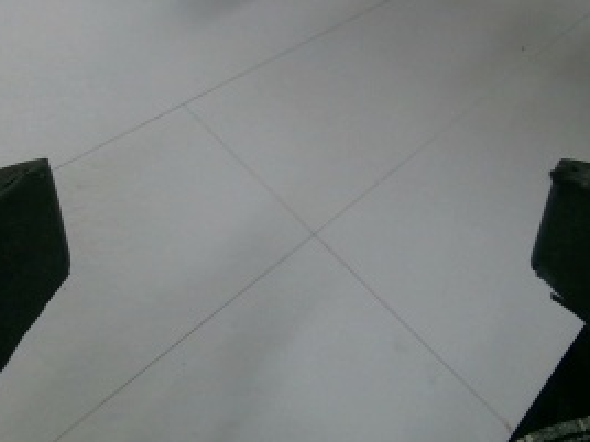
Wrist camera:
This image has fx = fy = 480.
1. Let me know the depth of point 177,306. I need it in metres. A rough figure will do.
about 0.18 m
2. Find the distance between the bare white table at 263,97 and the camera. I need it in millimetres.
about 246 mm
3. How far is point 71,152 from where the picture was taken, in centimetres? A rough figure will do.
about 20 cm
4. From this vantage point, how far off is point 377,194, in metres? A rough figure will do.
about 0.23 m
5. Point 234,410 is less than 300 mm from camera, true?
yes
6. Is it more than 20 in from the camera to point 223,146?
no
